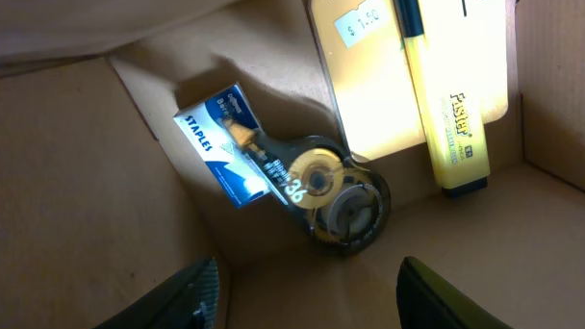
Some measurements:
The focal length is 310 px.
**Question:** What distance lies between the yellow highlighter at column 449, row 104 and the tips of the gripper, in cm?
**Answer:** 9 cm

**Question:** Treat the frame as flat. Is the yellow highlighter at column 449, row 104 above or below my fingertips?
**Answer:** above

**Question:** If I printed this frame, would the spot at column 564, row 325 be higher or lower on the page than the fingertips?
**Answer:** lower

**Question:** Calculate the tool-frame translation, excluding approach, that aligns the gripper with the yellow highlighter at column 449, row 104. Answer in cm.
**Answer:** right: 6 cm / up: 4 cm

